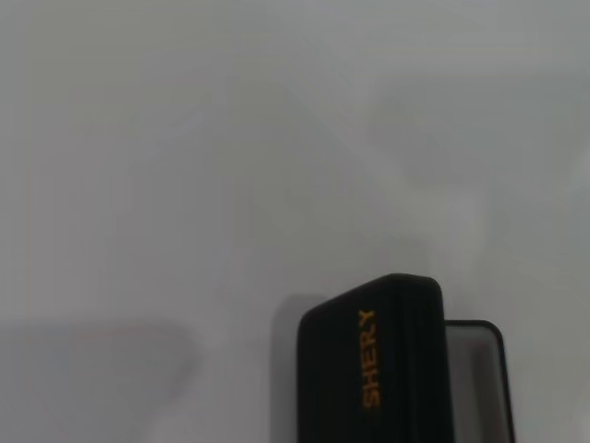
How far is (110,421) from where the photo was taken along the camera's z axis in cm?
25.7

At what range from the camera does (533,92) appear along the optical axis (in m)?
0.322

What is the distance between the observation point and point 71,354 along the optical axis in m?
0.265

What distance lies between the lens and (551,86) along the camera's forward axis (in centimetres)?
32.4

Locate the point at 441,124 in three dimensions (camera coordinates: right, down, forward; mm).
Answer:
(66, -44, 313)

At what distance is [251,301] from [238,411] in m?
0.044

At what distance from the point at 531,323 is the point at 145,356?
0.157 meters

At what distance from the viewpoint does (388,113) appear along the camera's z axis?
31.3 cm

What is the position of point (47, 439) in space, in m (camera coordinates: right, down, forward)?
(-0.093, 0.082, 0.253)

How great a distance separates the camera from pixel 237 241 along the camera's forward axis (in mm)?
289

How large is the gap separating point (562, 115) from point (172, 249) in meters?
0.187

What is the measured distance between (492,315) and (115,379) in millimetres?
154

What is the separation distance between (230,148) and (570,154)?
0.152 m

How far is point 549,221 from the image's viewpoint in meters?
0.299

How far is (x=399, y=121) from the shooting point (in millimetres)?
312

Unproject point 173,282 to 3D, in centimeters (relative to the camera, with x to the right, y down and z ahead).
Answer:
(-5.0, 2.5, 27.8)

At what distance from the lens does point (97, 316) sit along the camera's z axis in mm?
271

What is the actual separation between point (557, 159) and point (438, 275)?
0.079m
